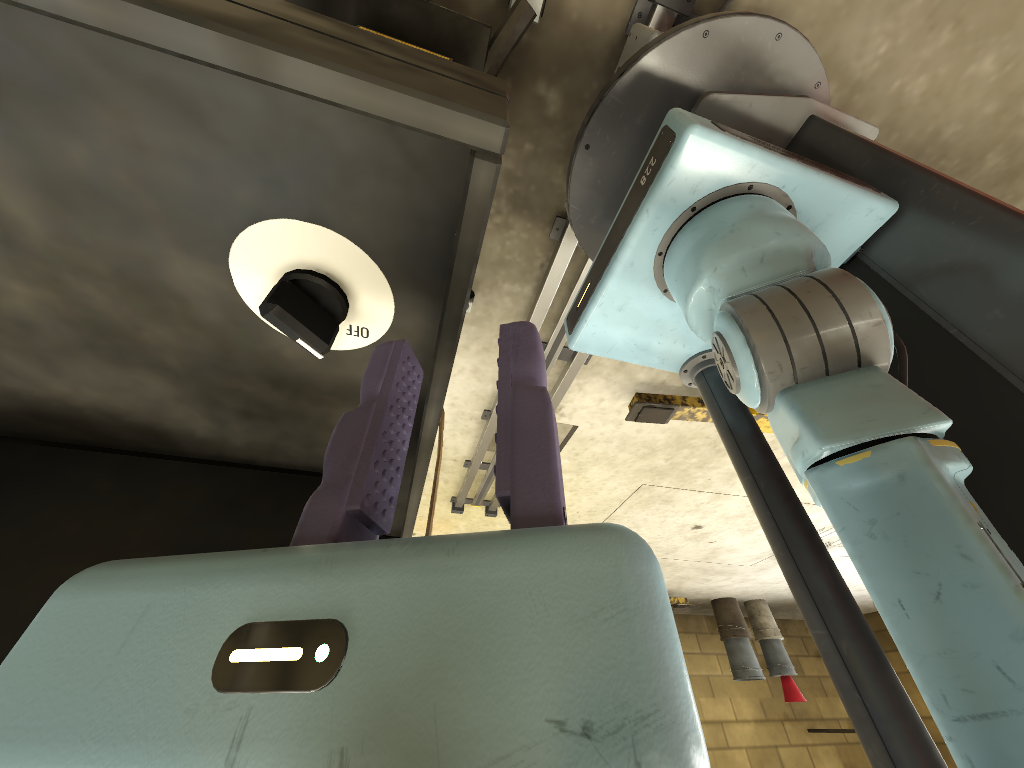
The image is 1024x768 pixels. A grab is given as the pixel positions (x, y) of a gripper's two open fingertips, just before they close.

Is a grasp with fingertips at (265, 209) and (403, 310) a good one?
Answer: No

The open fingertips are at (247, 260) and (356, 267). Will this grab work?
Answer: No

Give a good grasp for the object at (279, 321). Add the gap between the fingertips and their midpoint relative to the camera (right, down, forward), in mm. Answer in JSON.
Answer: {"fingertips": [[239, 253], [374, 337]], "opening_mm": 65, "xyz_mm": [-94, -40, 178]}

